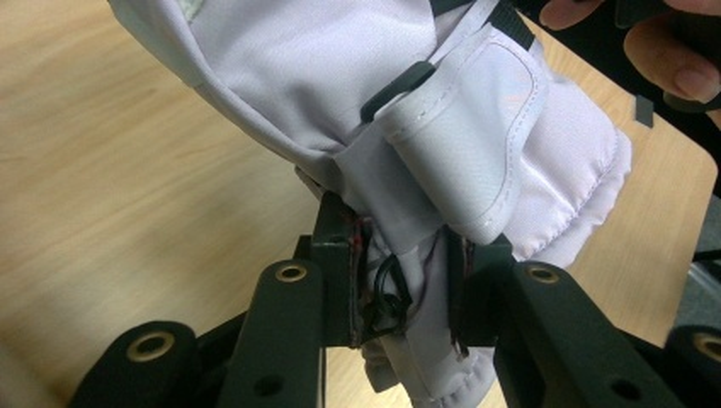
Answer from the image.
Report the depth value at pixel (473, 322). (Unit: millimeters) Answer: 81 millimeters
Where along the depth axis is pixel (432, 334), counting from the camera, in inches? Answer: 3.5 inches
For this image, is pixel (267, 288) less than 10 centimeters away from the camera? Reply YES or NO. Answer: YES
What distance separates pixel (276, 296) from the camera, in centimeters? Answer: 6.6 centimeters
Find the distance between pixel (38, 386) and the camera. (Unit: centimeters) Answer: 17.9 centimeters
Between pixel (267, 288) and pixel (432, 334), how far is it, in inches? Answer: 1.7 inches
